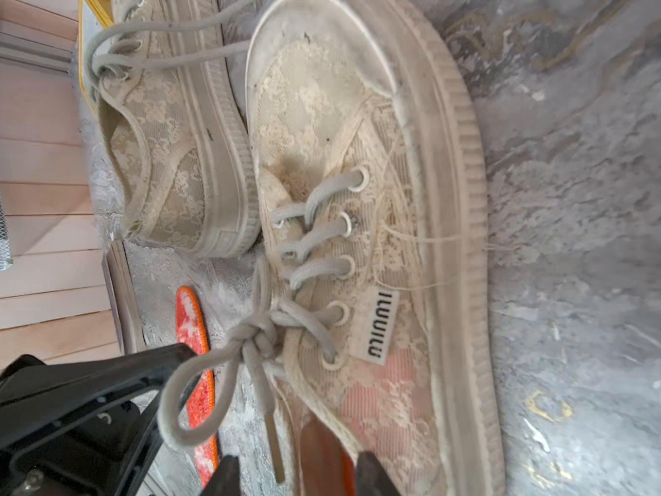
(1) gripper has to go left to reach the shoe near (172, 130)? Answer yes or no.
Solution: yes
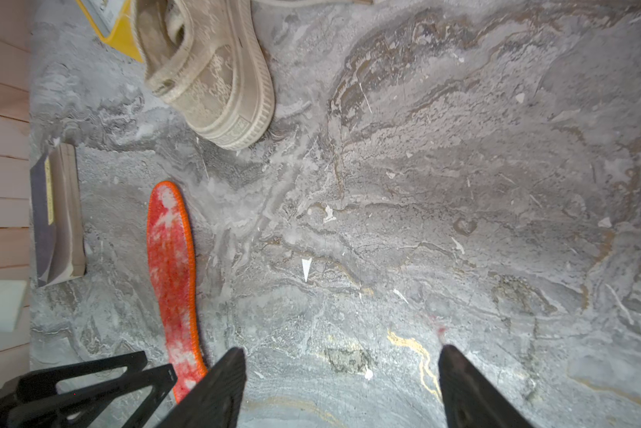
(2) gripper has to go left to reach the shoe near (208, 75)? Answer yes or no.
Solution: yes
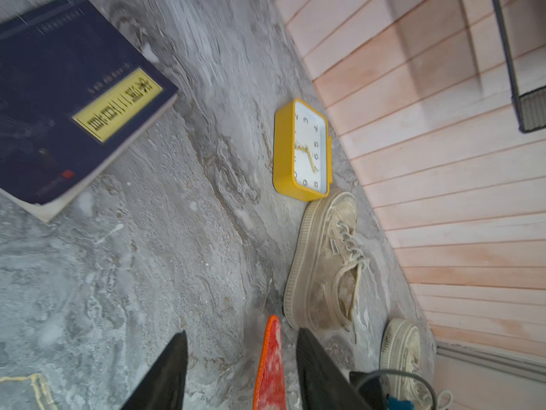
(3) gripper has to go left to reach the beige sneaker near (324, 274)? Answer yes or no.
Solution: no
